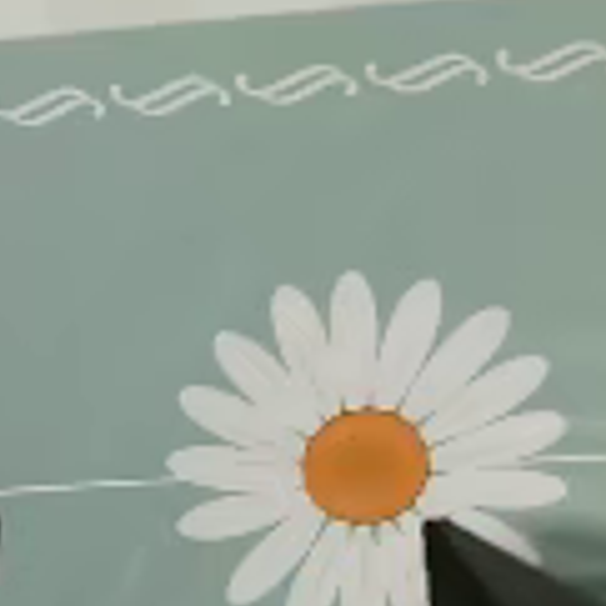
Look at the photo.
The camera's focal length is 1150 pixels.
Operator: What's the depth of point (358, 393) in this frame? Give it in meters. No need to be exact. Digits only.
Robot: 0.35
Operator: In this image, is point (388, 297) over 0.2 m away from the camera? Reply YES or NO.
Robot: YES
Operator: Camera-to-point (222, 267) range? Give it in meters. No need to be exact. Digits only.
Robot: 0.34
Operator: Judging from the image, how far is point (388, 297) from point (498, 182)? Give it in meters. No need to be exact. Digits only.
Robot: 0.05
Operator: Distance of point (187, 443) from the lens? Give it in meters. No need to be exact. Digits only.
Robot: 0.35
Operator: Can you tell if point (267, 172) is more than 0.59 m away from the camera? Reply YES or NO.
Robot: NO
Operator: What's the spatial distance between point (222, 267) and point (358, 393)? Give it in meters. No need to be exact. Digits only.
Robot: 0.06
